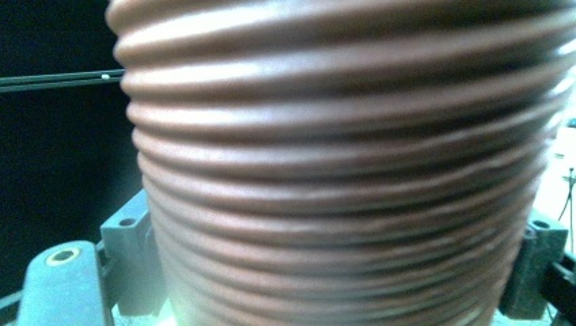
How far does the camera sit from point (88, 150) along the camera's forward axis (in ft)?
3.277

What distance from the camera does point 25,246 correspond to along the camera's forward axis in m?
0.915

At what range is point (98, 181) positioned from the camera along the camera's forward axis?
3.379ft

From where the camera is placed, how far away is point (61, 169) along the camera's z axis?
3.125 feet

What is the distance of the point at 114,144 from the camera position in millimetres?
1053

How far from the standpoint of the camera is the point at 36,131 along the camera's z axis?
89.9 centimetres

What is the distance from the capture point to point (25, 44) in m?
0.850

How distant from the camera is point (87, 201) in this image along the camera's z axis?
1016mm

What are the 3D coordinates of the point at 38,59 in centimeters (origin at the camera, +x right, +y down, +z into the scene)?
(-74.4, -31.0, 87.7)

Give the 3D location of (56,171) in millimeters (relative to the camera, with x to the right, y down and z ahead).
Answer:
(-745, 30, 944)

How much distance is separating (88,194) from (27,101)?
1.111ft

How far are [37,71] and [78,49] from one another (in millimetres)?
132

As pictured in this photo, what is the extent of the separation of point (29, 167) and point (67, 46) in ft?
1.288

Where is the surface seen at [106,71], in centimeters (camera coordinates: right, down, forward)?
(-61.8, -31.3, 100.3)

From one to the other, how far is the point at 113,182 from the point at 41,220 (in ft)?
0.758

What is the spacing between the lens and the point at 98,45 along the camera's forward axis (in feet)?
3.189

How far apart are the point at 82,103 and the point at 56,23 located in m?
0.242
